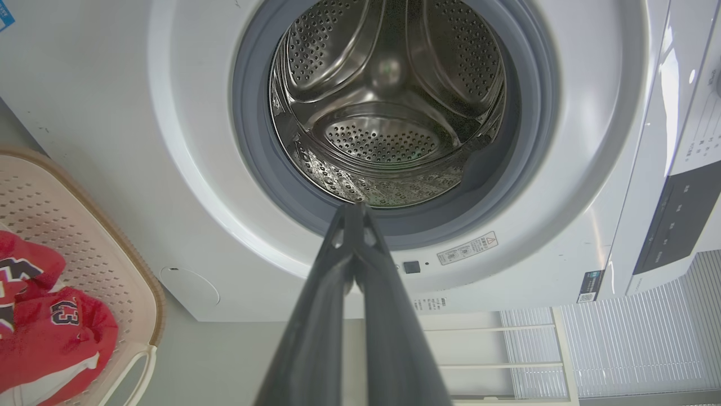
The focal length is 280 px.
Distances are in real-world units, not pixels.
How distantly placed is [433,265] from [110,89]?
0.457 metres

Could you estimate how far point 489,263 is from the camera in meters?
0.381

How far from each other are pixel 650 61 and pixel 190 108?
1.492 ft

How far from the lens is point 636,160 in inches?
10.62

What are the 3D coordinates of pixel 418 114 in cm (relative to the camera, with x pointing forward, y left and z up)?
(67.3, -14.8, 20.1)

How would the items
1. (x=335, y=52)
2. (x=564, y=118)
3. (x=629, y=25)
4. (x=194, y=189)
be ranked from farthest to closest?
1. (x=335, y=52)
2. (x=194, y=189)
3. (x=564, y=118)
4. (x=629, y=25)

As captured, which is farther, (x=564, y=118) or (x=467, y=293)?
(x=467, y=293)

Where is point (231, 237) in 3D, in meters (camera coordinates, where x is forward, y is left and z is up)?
(0.398, 0.181, -0.058)

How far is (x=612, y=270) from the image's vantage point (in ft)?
1.155

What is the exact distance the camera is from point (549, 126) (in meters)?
0.278

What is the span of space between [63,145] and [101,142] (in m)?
0.067

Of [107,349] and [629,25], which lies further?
[107,349]

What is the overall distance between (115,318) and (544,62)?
59.8 centimetres

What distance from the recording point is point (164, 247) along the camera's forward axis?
434 mm

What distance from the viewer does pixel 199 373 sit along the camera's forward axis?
1.880 feet

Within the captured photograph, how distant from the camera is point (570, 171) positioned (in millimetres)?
297

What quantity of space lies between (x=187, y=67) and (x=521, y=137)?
0.362 m

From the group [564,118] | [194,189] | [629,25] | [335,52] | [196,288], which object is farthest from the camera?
[335,52]

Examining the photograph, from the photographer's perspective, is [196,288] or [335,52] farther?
[335,52]

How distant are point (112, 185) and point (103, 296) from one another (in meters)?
0.154

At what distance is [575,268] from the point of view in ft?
1.162

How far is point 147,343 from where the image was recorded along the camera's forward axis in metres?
0.355

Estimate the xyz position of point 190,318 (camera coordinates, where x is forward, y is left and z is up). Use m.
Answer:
(0.576, 0.351, -0.256)
